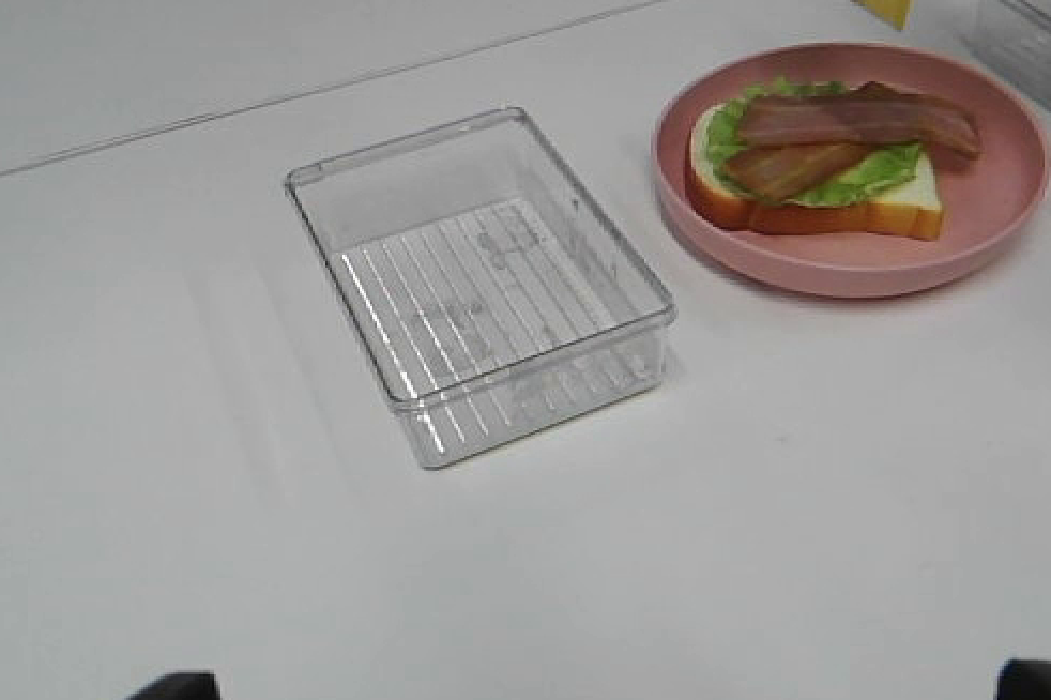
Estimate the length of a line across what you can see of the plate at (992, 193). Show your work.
Physical size ≈ 20.5 cm
Opposite edges: (656, 170), (1049, 170)
Size in pixels = 1049 − 656 = 393 px
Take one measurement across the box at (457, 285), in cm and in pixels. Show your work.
Physical size ≈ 13.5 cm
Opposite edges: (357, 333), (603, 217)
Size in pixels = √((603 − 357)² + (333 − 217)²) = 272 px
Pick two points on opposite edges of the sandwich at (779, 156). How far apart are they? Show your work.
Physical size ≈ 12.9 cm
Opposite edges: (688, 153), (932, 161)
Size in pixels = √((932 − 688)² + (161 − 153)²) = 244 px
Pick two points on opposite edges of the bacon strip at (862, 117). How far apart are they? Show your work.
Physical size ≈ 12.5 cm
Opposite edges: (746, 112), (973, 122)
Size in pixels = √((973 − 746)² + (122 − 112)²) = 227 px
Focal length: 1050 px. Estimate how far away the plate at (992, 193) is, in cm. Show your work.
Depth = focal length × physical size ÷ size in pixels = 1050 × 20.5 ÷ 393 = 54.8 cm
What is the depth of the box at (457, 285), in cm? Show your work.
Depth = focal length × physical size ÷ size in pixels = 1050 × 13.5 ÷ 272 = 52.1 cm
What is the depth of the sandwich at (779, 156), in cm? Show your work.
Depth = focal length × physical size ÷ size in pixels = 1050 × 12.9 ÷ 244 = 55.5 cm
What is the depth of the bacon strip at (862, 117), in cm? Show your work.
Depth = focal length × physical size ÷ size in pixels = 1050 × 12.5 ÷ 227 = 57.8 cm
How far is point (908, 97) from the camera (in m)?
0.585
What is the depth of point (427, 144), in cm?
56.1
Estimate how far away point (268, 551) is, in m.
0.447
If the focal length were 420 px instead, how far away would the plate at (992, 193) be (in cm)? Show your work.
Depth = focal length × physical size ÷ size in pixels = 420 × 20.5 ÷ 393 = 21.9 cm
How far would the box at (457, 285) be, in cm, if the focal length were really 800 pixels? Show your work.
Depth = focal length × physical size ÷ size in pixels = 800 × 13.5 ÷ 272 = 39.7 cm
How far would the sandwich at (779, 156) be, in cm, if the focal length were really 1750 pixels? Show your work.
Depth = focal length × physical size ÷ size in pixels = 1750 × 12.9 ÷ 244 = 92.5 cm
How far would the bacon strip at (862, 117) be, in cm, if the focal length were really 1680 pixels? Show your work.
Depth = focal length × physical size ÷ size in pixels = 1680 × 12.5 ÷ 227 = 92.5 cm
